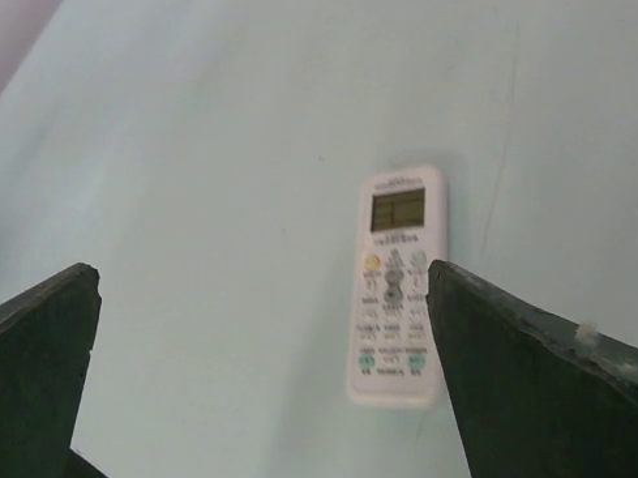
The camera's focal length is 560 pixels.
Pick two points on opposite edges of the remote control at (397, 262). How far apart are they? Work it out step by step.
True span ≈ 12.8 cm
Opposite edges: (394, 406), (399, 171)
Apparent span = √((399 - 394)² + (406 - 171)²) = 235 px
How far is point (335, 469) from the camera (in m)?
0.281
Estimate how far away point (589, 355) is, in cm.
8.4
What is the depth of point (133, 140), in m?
0.524
